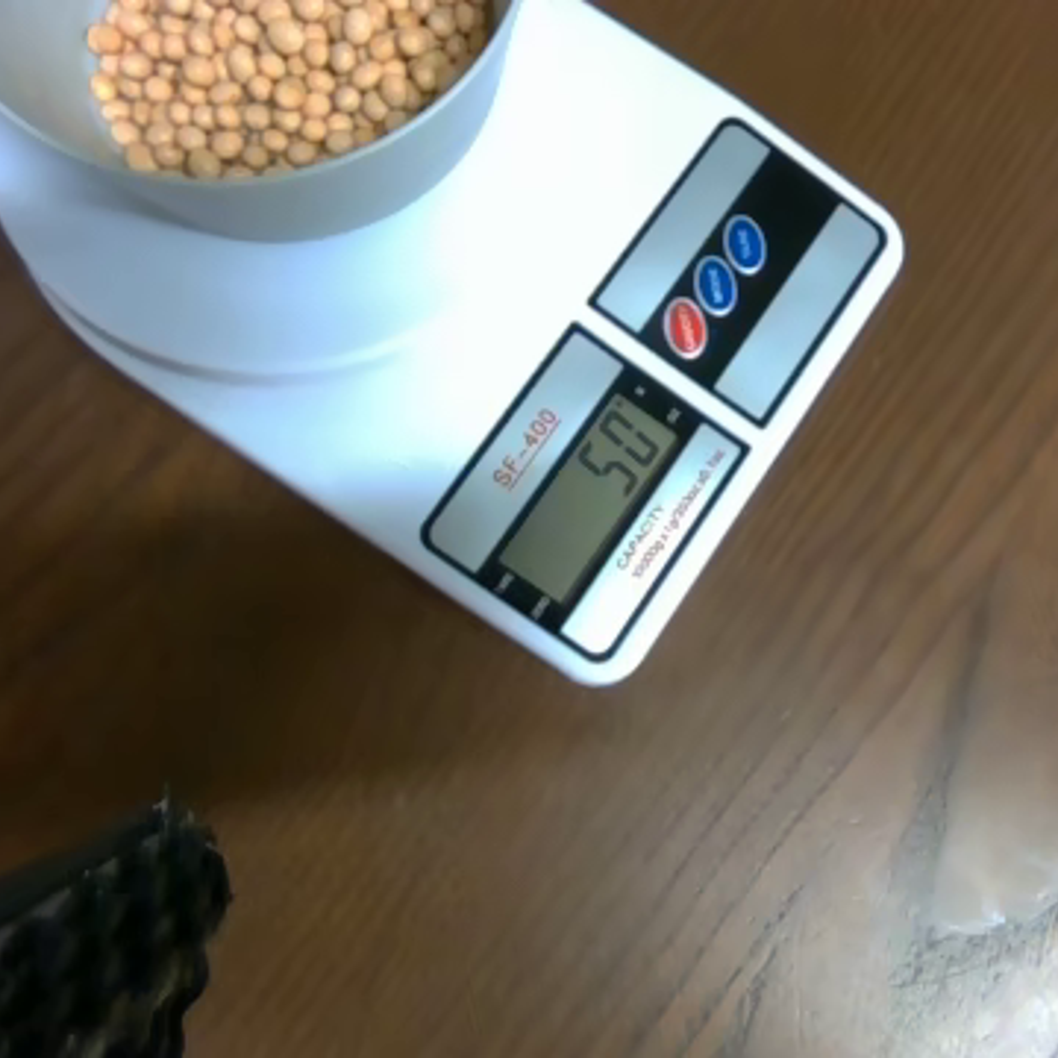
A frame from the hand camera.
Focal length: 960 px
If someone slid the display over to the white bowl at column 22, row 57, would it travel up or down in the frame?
Up
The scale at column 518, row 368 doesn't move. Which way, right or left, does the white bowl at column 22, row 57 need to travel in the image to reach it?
Right
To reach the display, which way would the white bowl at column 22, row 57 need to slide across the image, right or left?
Right
